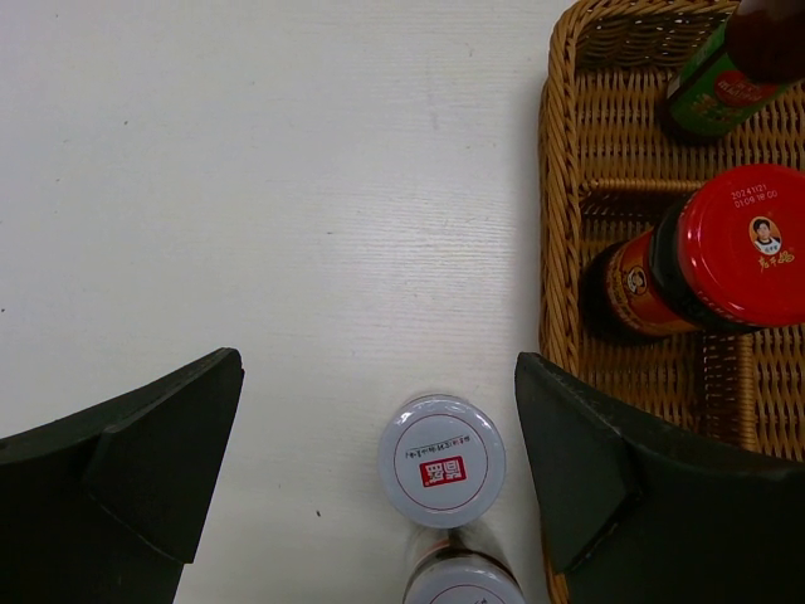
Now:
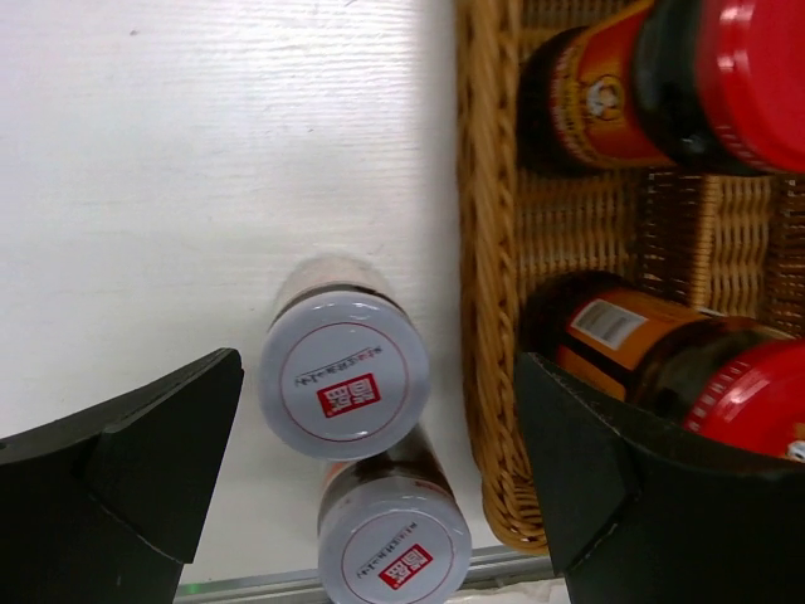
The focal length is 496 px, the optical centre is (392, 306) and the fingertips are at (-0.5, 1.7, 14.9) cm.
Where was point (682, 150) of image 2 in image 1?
[690, 314]
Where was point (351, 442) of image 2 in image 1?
[441, 511]
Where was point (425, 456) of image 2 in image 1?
[501, 560]
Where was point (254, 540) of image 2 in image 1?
out of view
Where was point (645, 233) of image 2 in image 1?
[705, 396]
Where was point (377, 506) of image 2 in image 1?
[456, 574]
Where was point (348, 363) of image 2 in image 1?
[444, 445]
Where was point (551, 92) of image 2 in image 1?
[606, 279]
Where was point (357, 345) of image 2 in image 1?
[453, 433]
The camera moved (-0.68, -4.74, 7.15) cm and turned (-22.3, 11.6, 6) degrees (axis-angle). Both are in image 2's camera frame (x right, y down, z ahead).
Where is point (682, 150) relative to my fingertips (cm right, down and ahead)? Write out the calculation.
Same point in image 1: (690, 314)
Lens distortion: small
With the camera's turn undone = (690, 314) rotated by (22.3, -11.6, -6) degrees = (573, 94)
Disparity in x = 573 - 682 = -109 px
Pixels from centre = 573 - 392 = 181 px
Depth = (focal length × move right - pixels from centre × move ahead) / disparity = (496 × (-0.68) - 181 × 7.15) / (-109) = (-337.28 - 1294.15) / (-109) = -1631.43 / (-109) = 15.0 cm
Right of the camera ≈ 8.9 cm
Down from the camera ≈ -4.8 cm
Offset = (right, down, depth) - fingertips = (8.9, -4.8, 15.0) - (-0.5, 1.7, 14.9) = (9.4, -6.5, 0.1) cm
Between the fingers? no
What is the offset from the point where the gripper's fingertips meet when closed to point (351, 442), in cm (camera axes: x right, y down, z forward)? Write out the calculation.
Same point in image 1: (441, 511)
Lens distortion: small
With the camera's turn undone = (441, 511) rotated by (22.3, -11.6, -6) degrees = (349, 306)
Disparity in y = 306 - 442 = -136 px
Pixels from centre = 306 - 306 = 0 px
Depth = (focal length × move down - pixels from centre × move ahead) / disparity = (496 × (-4.74) - 0 × 7.15) / (-136) = (-2351.04 - 0) / (-136) = -2351.04 / (-136) = 17.3 cm
Right of the camera = (x - centre x) × depth / focal length = (351 - 392) × 17.3 / 496 = -1.4 cm
Down from the camera = (y - centre y) × depth / focal length = (442 - 306) × 17.3 / 496 = 4.7 cm
Offset = (right, down, depth) - fingertips = (-1.4, 4.7, 17.3) - (-0.5, 1.7, 14.9) = (-0.9, 3.0, 2.4) cm
Between the fingers? no
